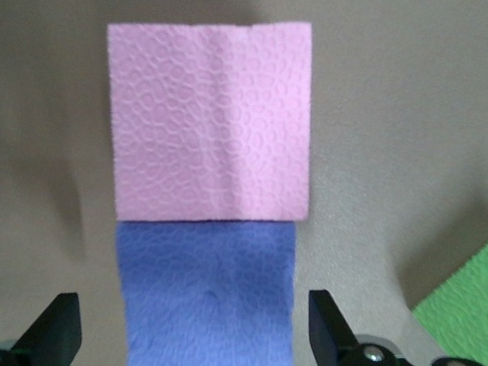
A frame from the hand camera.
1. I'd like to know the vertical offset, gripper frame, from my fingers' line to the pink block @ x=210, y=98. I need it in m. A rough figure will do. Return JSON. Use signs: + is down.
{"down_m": -0.08}
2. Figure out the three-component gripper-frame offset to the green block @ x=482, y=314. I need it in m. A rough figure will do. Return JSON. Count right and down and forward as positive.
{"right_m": 0.12, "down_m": 0.00, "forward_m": -0.01}
